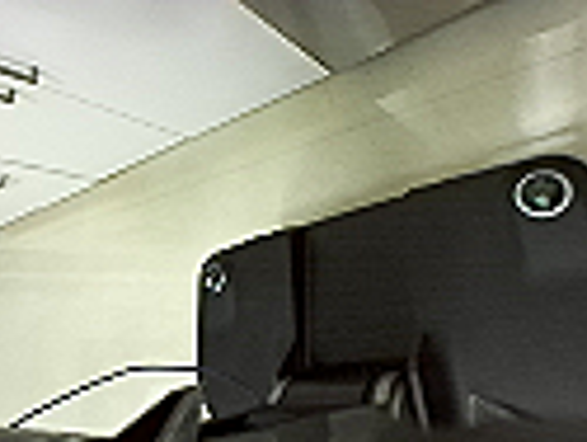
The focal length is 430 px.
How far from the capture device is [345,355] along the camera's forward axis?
25.01 inches

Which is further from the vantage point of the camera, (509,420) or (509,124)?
(509,124)

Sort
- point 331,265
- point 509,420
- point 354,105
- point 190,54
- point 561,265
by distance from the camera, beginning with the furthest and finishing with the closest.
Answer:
1. point 354,105
2. point 190,54
3. point 331,265
4. point 561,265
5. point 509,420

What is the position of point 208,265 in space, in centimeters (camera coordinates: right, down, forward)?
(-16.2, 8.5, 80.3)

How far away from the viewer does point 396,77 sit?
922 mm

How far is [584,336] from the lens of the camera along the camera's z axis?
458mm

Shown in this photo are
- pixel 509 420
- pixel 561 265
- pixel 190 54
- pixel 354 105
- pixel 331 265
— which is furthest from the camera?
pixel 354 105

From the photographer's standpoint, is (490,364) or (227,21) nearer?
(490,364)

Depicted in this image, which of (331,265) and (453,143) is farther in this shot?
(453,143)

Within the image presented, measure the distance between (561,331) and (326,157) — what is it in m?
0.633

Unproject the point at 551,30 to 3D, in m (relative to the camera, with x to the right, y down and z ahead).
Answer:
(0.454, -0.336, 0.772)

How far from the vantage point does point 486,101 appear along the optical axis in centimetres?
81.7

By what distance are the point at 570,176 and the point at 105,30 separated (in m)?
0.747

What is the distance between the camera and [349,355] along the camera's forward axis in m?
0.631

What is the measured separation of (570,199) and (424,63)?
50.7cm

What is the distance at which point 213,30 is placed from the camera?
2.507 ft

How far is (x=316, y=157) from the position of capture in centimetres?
101.7

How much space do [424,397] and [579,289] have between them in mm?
203

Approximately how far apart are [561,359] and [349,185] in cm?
56.4

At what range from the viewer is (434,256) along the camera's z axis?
552 millimetres

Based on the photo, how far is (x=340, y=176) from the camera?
0.974m

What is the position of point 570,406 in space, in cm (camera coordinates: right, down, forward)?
(28.5, 19.2, 45.2)

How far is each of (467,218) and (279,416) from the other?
336 mm
